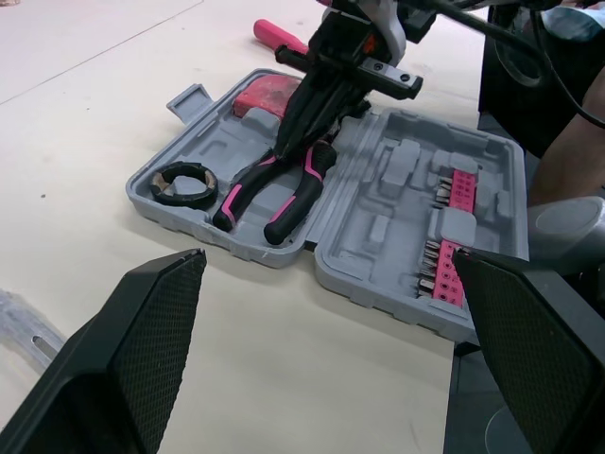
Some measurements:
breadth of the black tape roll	0.04 m
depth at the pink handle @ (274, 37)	0.43 m
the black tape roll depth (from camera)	0.24 m
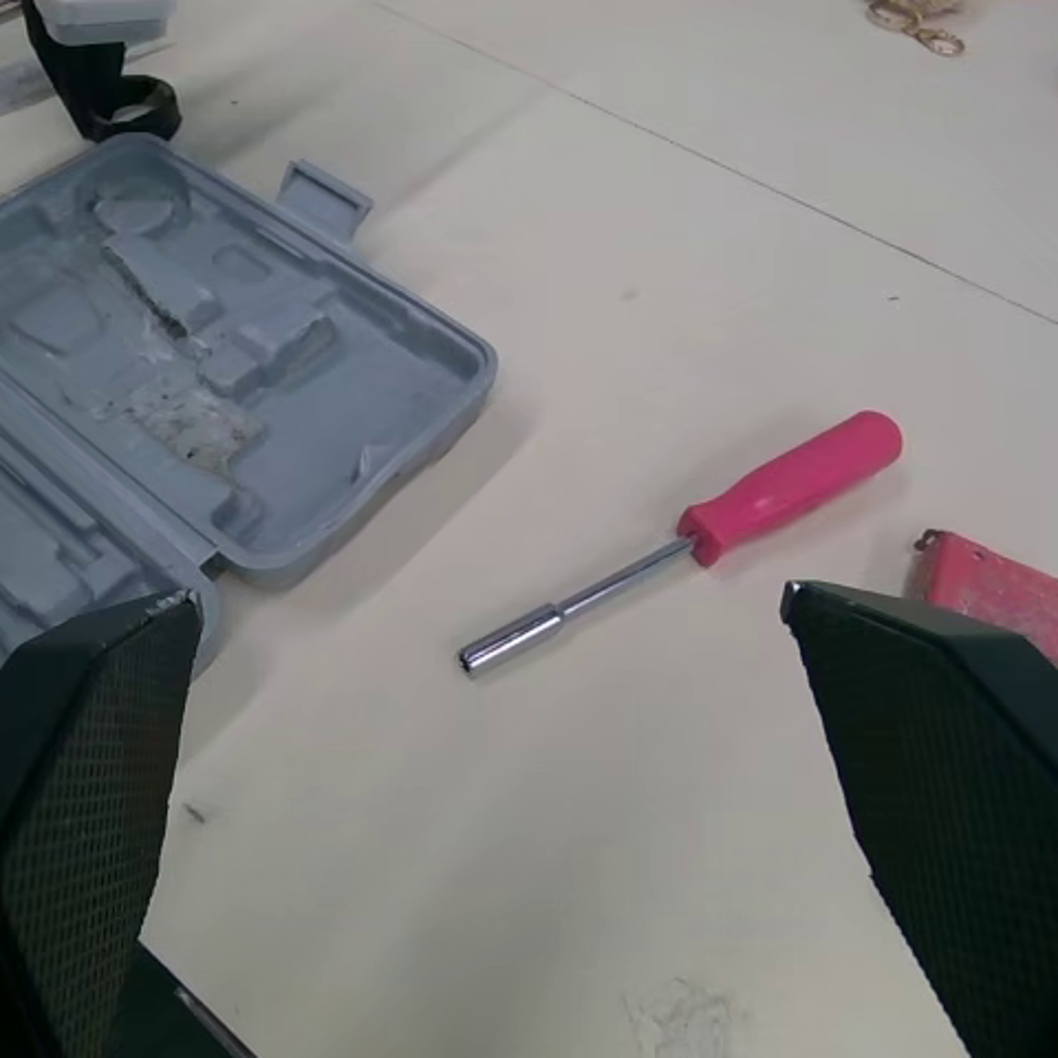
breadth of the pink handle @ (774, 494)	0.02 m
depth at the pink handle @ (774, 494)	0.30 m
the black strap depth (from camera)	0.38 m
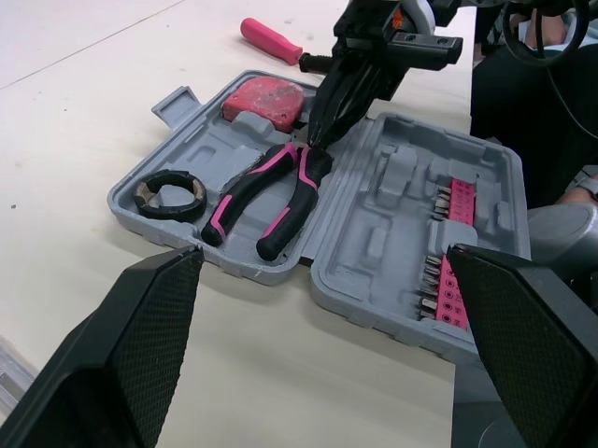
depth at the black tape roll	0.22 m
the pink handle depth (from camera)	0.42 m
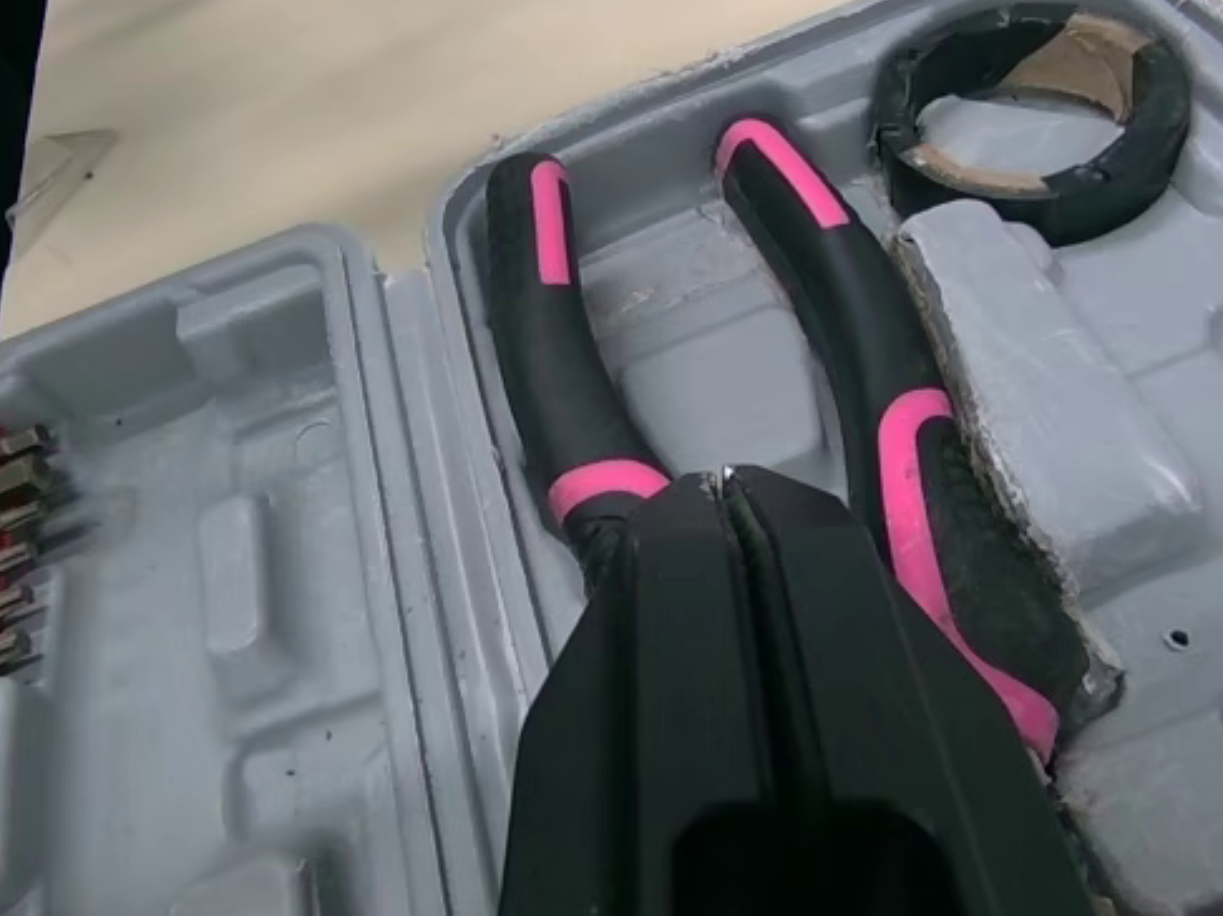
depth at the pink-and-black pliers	0.11 m
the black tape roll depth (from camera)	0.16 m
